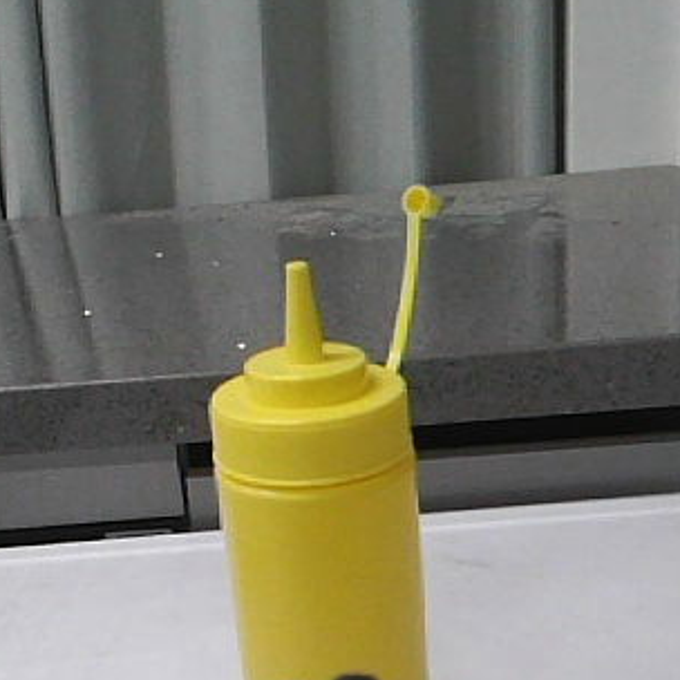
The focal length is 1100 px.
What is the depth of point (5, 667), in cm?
51.7
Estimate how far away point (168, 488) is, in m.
0.64
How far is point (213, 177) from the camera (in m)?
1.21
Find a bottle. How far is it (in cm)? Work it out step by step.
Location: (316, 466)
Edges: (216, 470), (416, 474)
Size in the image = √((416 - 216)² + (474 - 470)²) = 200 px
Actual size ≈ 6.0 cm
Depth = focal length · actual size / size in the image = 1100 · 6.0 / 200 = 33.0 cm
